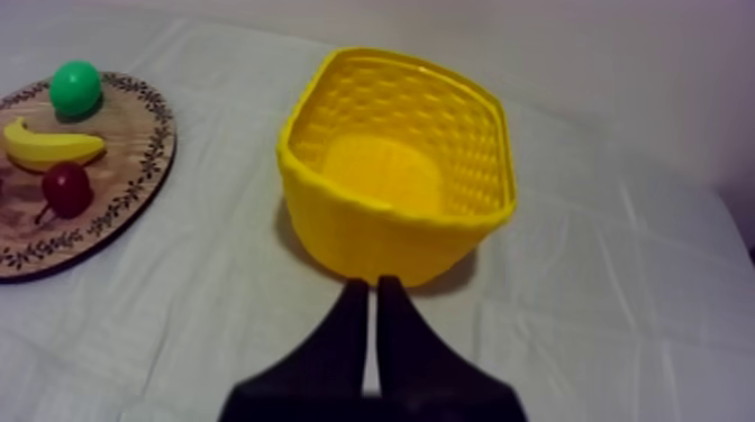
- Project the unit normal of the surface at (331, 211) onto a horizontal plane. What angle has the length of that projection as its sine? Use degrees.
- 83 degrees
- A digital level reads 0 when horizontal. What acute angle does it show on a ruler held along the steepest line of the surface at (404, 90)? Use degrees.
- 85 degrees
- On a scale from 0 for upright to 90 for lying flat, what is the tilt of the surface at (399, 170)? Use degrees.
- 88 degrees
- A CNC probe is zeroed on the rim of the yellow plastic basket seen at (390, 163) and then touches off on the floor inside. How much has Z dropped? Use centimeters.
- 10.5 cm
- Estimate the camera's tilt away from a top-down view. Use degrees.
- 43 degrees
